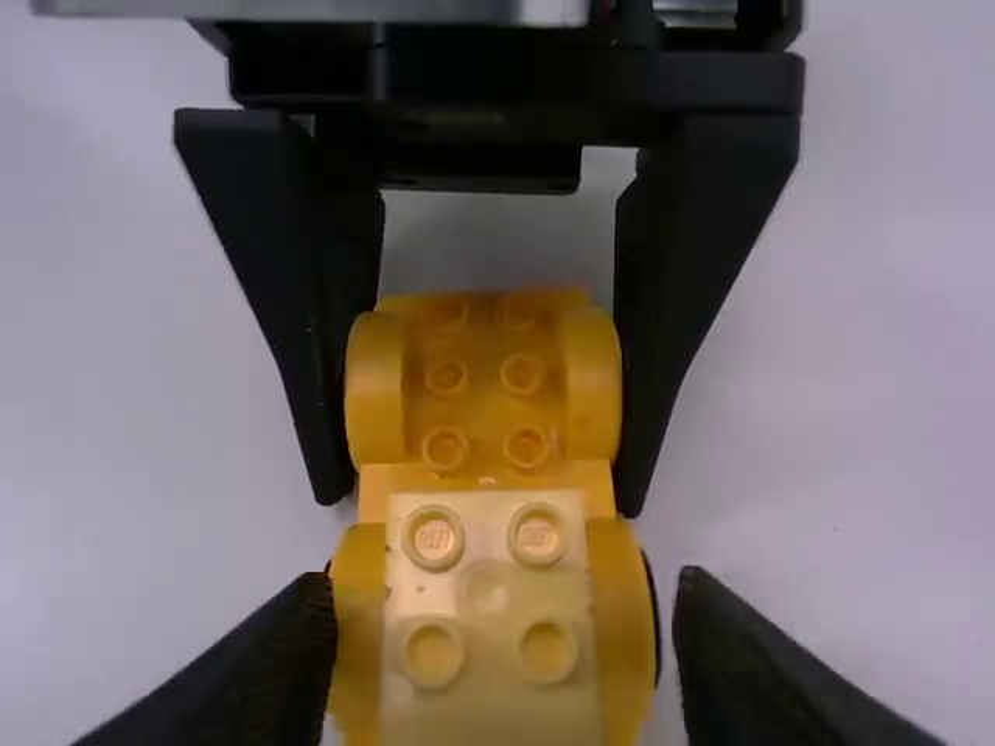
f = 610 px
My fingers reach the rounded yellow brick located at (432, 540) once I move 12 mm to the left, 3 mm up and 11 mm forward.
